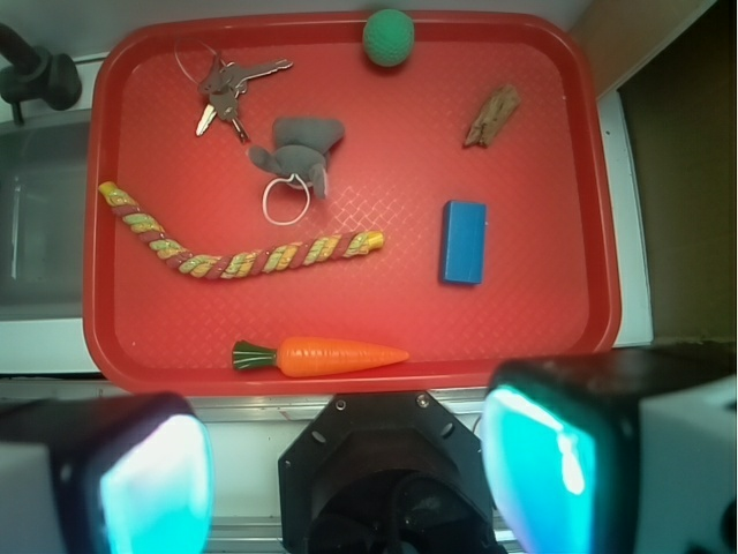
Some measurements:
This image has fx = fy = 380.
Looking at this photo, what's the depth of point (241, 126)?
311 mm
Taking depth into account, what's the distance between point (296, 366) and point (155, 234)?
152 mm
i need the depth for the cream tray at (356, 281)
not visible
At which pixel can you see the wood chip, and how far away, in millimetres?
(492, 114), 310 mm
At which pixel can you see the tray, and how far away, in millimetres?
(346, 375), 287 mm
